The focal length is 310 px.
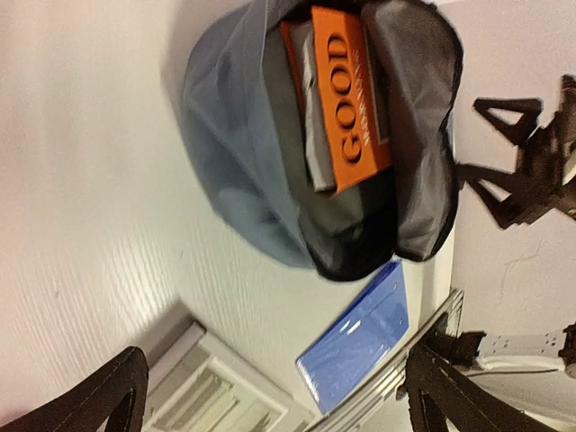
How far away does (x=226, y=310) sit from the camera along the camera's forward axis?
281 millimetres

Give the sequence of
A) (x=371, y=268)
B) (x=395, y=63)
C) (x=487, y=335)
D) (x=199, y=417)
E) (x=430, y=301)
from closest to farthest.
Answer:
1. (x=199, y=417)
2. (x=395, y=63)
3. (x=371, y=268)
4. (x=487, y=335)
5. (x=430, y=301)

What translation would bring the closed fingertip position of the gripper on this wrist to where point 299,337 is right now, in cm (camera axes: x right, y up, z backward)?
(2.2, -10.2, -25.7)

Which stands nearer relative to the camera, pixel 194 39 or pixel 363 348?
pixel 194 39

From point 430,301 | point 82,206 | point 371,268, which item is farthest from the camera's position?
point 430,301

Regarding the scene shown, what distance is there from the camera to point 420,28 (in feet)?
0.859

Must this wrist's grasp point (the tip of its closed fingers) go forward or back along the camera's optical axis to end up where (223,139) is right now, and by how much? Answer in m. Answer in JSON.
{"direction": "forward", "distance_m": 0.103}

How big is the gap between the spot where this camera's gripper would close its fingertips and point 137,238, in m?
0.173

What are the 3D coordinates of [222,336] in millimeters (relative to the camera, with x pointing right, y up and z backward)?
(-57, -123, -280)

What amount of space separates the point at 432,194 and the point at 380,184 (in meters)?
0.071

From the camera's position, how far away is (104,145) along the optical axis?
198 millimetres

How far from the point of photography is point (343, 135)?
0.949 ft

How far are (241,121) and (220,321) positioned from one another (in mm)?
189

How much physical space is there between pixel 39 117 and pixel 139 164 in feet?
0.286

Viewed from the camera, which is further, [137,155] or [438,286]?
[438,286]

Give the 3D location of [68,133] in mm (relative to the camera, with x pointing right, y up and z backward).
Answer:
(-152, 55, -179)

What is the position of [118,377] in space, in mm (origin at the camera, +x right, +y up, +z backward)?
(-48, -50, -73)

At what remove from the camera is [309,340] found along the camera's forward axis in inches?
14.30

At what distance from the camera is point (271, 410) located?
27.8 centimetres

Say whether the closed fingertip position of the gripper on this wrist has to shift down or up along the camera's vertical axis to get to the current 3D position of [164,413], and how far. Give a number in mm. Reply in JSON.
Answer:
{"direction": "down", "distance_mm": 114}

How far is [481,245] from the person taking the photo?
0.659m

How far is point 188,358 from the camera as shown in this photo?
213 millimetres

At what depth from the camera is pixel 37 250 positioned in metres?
0.171

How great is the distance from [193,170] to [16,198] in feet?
0.472

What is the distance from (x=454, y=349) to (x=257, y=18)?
688mm

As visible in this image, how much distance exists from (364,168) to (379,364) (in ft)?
1.277
